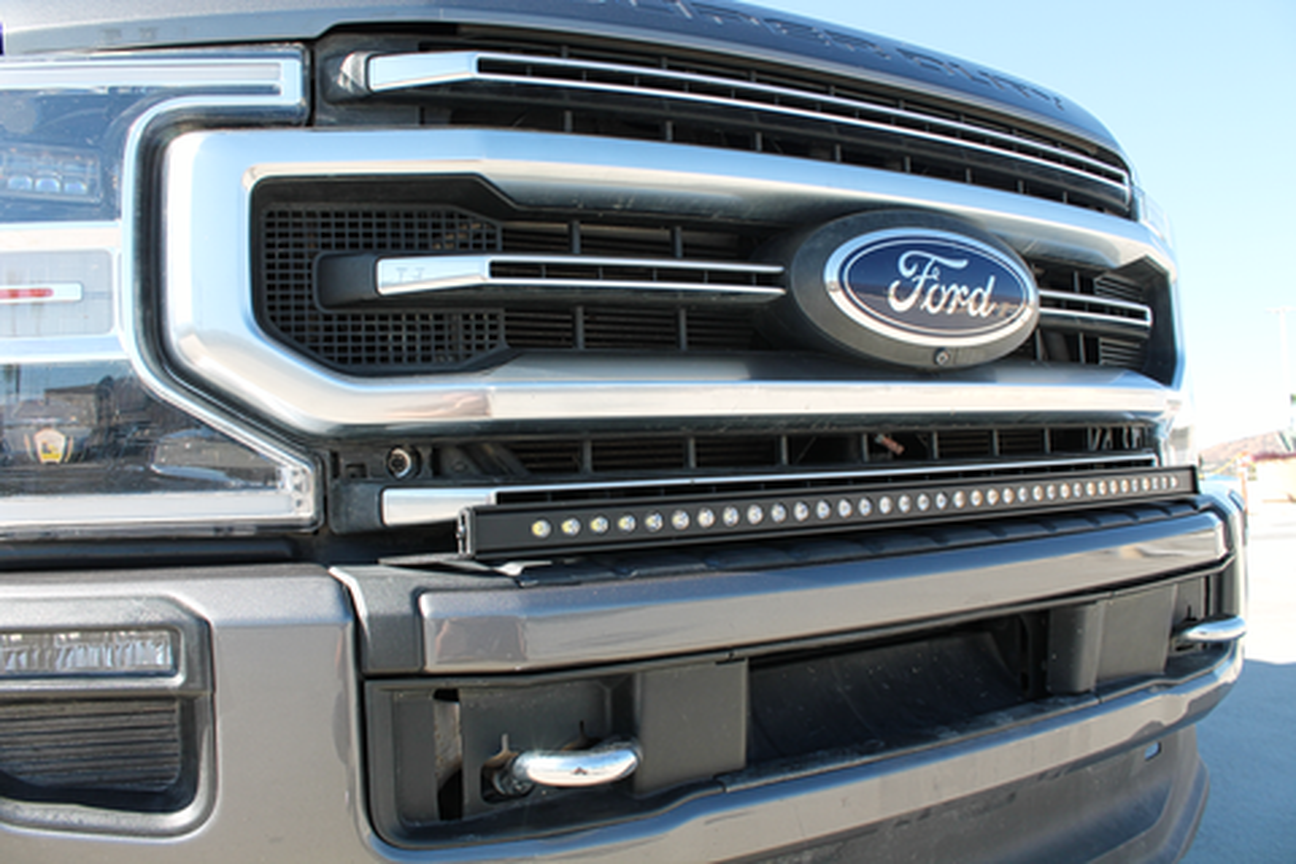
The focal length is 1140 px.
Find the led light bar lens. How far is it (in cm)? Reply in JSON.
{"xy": [792, 511], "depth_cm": 111.0}
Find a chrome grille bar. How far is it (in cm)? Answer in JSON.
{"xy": [573, 492], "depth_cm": 107.6}
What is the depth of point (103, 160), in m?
0.986
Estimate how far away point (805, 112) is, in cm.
123.6
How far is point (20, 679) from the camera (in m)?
0.917
